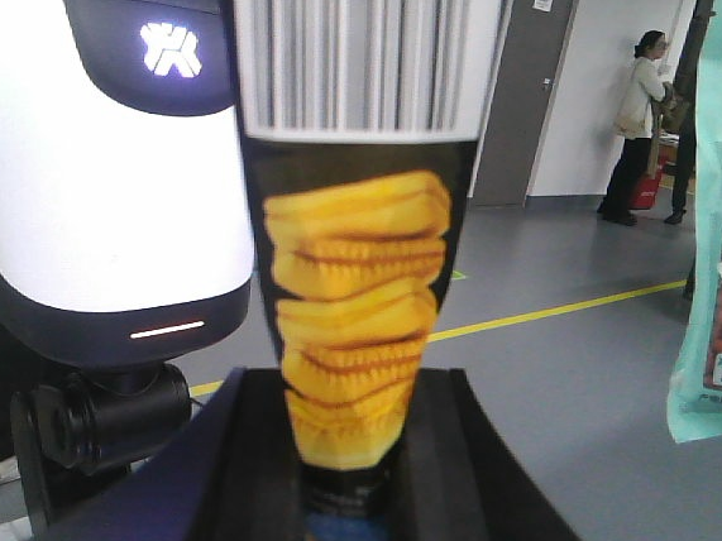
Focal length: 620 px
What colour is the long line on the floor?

It is yellow.

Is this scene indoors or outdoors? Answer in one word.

Indoors

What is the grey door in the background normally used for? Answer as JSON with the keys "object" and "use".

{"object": "door", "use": "entering and leaving a room"}

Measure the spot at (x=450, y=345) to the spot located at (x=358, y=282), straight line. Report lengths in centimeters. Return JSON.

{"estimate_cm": 254.7}

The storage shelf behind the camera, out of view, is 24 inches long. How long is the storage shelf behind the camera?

The storage shelf behind the camera is 24 inches long.

